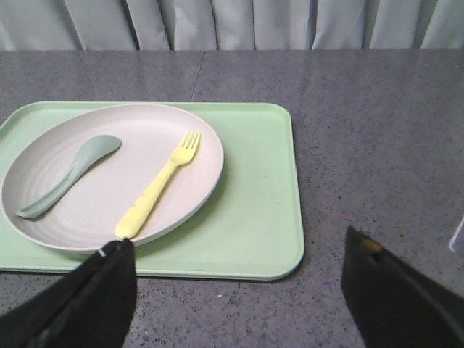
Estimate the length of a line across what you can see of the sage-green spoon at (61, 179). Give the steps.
Actual size ≈ 13.7 cm
Opposite edges: (21, 216), (112, 135)
Apparent size = √((112 - 21)² + (216 - 135)²) = 122 px
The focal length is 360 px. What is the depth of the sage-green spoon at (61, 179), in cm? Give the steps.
Distance from the camera = focal length × actual size / apparent size = 360 × 13.7 / 122 = 40.4 cm
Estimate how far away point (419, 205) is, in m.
0.357
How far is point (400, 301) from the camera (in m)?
0.080
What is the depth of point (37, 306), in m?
0.077
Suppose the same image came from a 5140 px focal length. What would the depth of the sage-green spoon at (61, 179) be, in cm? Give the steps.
Distance from the camera = focal length × actual size / apparent size = 5140 × 13.7 / 122 = 577.2 cm
